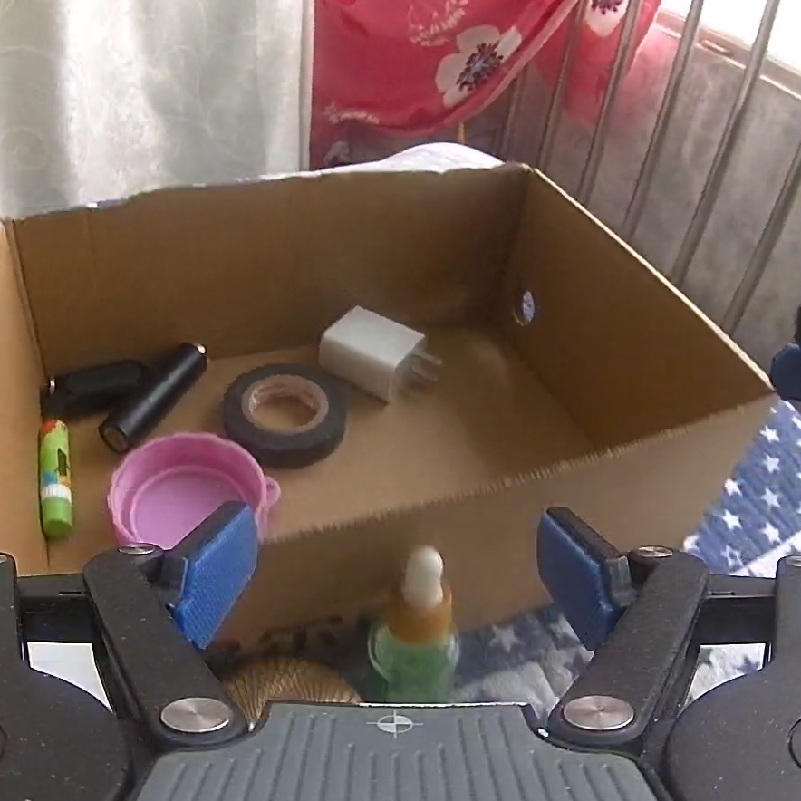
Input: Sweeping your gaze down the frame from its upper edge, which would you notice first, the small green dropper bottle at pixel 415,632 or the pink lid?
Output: the pink lid
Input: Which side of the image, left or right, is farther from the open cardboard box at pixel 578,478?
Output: left
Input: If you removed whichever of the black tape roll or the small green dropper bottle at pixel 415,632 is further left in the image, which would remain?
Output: the small green dropper bottle
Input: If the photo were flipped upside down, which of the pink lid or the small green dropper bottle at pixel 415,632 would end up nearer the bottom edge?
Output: the pink lid
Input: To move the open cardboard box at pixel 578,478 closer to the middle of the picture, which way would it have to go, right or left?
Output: left
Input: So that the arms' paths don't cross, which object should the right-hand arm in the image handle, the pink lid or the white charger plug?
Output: the white charger plug
